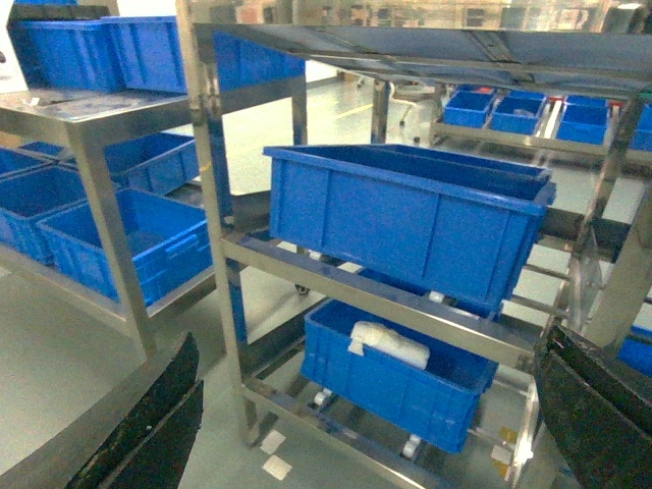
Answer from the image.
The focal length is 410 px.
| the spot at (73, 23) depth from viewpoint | 108.0 centimetres. |
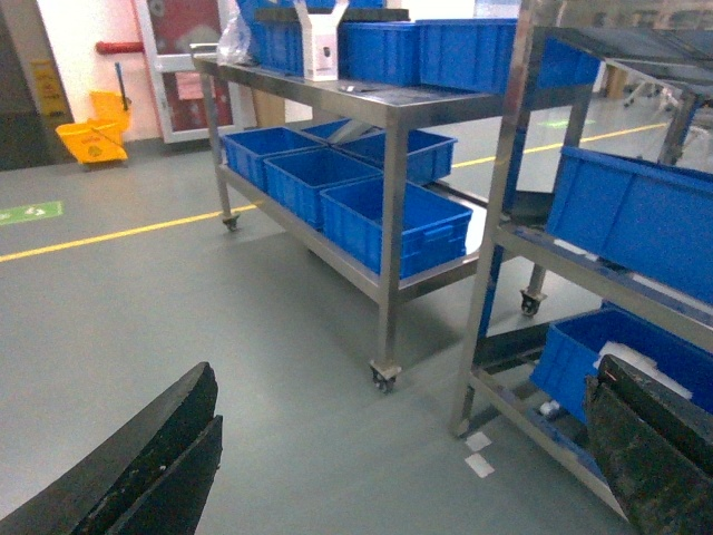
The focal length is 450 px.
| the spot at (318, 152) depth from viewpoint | 200.3 centimetres. |
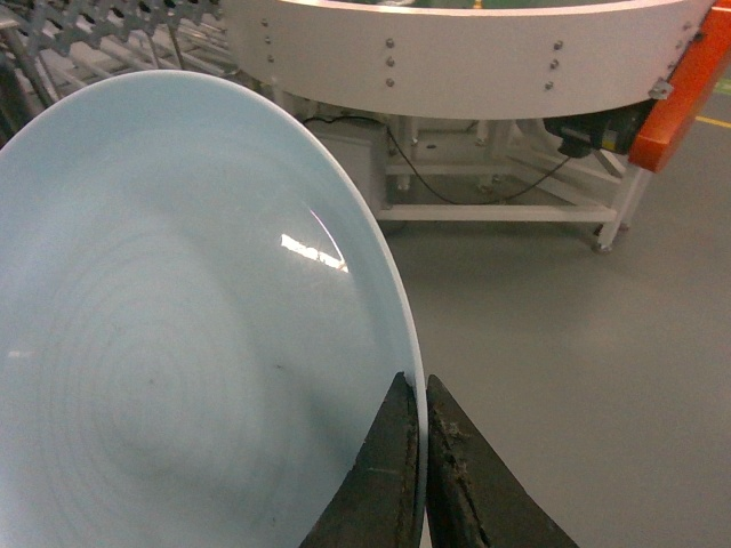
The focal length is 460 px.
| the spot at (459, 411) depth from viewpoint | 8.3 centimetres. |
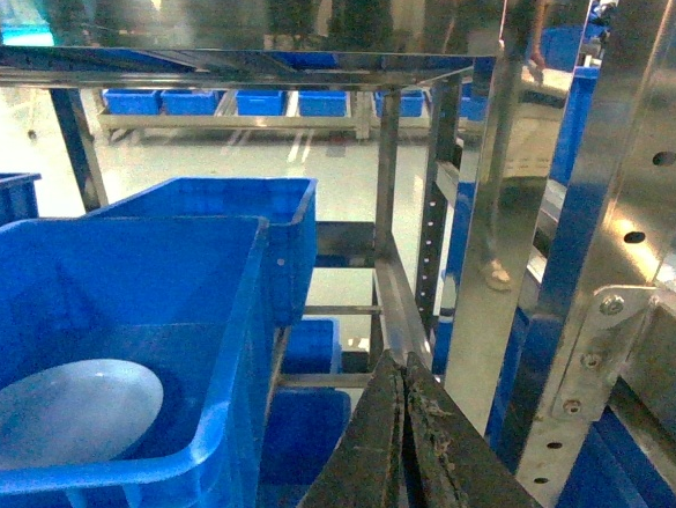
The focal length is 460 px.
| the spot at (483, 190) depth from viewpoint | 23.4 centimetres. |
